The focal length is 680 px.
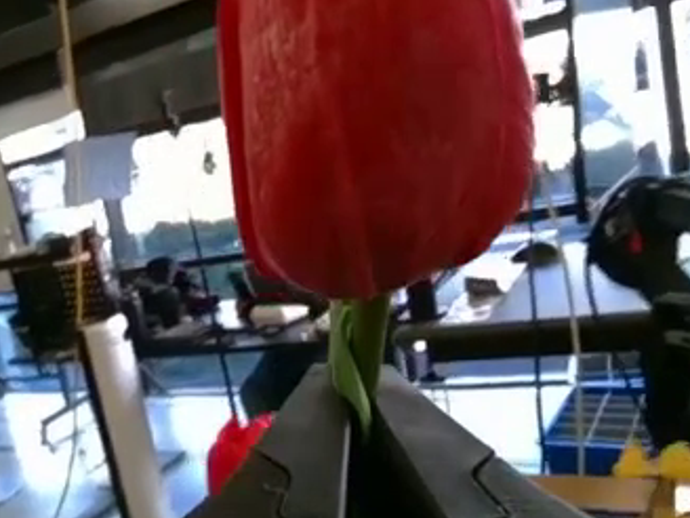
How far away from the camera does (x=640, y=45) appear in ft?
9.604

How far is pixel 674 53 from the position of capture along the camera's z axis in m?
2.906

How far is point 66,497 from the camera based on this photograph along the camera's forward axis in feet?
9.661

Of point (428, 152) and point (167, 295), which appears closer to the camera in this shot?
point (428, 152)

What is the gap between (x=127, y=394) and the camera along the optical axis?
80.77 inches

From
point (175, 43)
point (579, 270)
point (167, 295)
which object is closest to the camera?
point (579, 270)

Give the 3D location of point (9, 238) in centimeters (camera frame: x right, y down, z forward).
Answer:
(-186.5, -11.0, 364.7)

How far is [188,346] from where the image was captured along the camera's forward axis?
2177mm

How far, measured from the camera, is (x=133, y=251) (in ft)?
12.789

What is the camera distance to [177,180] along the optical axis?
3.718m

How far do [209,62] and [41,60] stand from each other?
1.027m

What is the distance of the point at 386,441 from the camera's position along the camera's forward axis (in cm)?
7.9

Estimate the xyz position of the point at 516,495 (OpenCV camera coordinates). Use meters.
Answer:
(0.016, 0.022, 0.065)

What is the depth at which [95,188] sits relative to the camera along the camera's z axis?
3.423m

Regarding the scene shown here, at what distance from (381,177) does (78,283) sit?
2290mm

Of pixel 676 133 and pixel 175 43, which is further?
pixel 175 43

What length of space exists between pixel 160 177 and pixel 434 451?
3.852m

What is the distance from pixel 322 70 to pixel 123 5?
12.582ft

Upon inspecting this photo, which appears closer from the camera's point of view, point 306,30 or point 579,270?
point 306,30

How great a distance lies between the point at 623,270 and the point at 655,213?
2.75 inches

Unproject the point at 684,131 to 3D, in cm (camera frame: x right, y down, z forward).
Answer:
(141.2, -53.0, 296.1)

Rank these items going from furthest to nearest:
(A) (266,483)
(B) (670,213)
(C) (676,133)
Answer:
(C) (676,133) > (B) (670,213) > (A) (266,483)

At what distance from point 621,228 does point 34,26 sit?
375.5 cm
